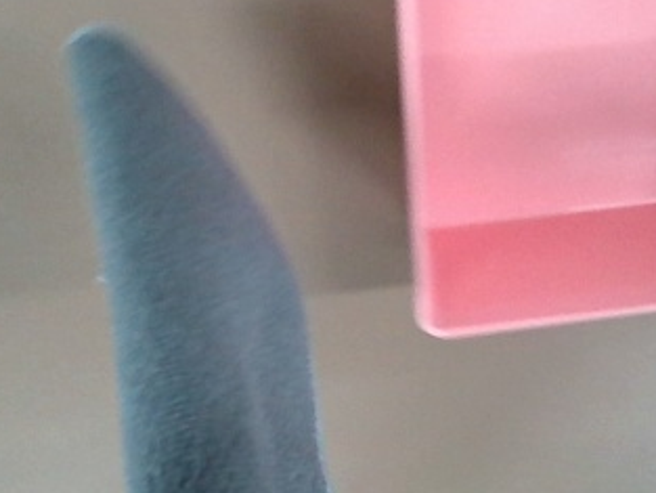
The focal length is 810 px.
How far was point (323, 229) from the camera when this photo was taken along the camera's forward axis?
51.7 cm

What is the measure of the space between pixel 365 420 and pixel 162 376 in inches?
16.85

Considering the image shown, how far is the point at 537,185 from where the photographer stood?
0.512 meters

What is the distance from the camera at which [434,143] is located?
0.494m

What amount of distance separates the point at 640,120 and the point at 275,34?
224 mm

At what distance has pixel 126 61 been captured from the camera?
207 millimetres

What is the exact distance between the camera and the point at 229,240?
0.200 metres

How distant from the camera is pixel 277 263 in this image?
0.205 meters

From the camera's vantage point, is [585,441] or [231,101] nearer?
[231,101]

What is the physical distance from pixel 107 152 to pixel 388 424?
44.4 centimetres

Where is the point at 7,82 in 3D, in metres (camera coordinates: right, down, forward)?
(-0.173, -0.087, 0.460)

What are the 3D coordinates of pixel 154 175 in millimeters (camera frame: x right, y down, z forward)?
(-41, -17, 200)

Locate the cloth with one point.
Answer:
(204,437)

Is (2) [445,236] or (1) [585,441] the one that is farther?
(1) [585,441]

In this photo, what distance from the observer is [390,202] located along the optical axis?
510mm

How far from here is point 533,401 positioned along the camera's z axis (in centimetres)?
60.2

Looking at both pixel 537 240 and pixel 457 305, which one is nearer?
pixel 457 305

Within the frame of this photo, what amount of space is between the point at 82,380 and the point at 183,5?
10.48 inches
